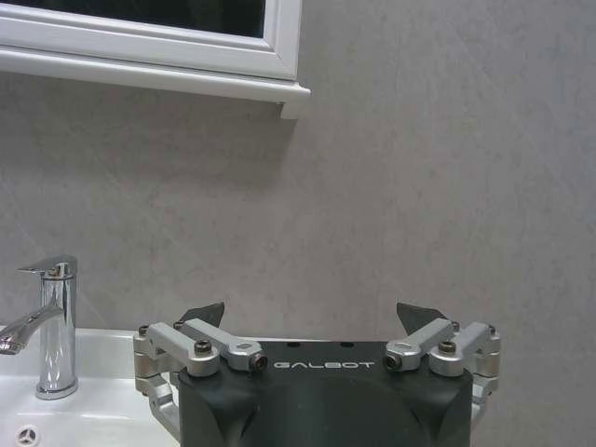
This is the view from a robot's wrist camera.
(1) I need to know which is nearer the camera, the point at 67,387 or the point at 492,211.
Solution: the point at 67,387
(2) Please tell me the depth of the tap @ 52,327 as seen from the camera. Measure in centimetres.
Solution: approximately 48.1 cm
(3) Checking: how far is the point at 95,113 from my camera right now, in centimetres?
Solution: approximately 56.0 cm
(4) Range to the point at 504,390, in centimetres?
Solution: approximately 65.8 cm
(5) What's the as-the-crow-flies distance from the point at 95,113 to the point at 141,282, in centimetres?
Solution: approximately 27.5 cm
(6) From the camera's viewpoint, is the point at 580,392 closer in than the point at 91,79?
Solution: no
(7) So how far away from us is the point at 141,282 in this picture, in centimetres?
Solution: approximately 57.7 cm
